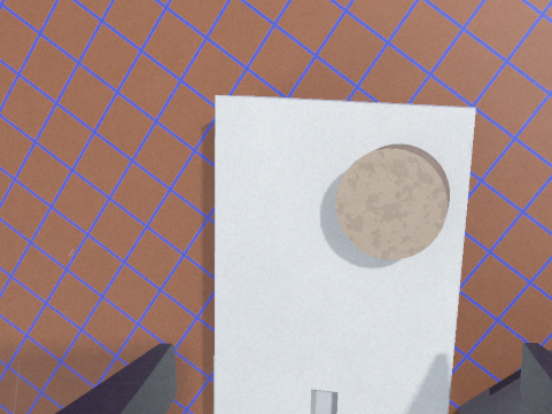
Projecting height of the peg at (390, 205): 0.8 in
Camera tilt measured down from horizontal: 72 deg
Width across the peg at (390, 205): 1.3 in
